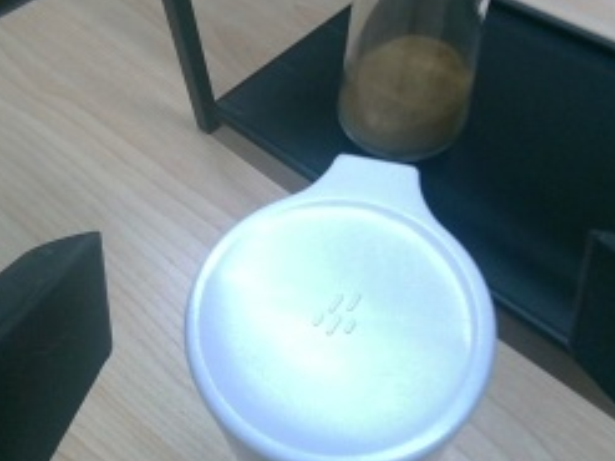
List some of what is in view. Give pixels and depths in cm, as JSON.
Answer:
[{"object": "lid", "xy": [339, 332], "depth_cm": 13.3}]

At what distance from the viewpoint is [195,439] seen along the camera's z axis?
9.72 inches

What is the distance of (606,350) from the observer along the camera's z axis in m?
0.090

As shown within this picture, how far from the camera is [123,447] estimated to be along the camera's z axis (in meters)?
0.247

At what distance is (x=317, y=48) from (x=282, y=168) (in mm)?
110

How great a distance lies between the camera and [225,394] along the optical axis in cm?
12.6

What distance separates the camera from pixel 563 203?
0.985ft

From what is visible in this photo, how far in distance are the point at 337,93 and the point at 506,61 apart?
12.1 centimetres

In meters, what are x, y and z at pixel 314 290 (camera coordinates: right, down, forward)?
(0.002, 0.015, 0.140)

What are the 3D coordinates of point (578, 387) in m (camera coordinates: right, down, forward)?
(0.124, 0.072, 0.251)

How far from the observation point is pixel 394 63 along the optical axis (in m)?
0.272

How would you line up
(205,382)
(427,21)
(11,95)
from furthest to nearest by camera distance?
1. (11,95)
2. (427,21)
3. (205,382)

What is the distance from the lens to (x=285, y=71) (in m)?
0.379

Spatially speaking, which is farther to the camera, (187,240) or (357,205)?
(187,240)

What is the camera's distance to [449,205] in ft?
0.997

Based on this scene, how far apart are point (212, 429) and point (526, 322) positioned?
0.515 ft

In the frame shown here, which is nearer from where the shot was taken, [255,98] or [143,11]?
[255,98]

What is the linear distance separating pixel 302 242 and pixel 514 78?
0.277 meters
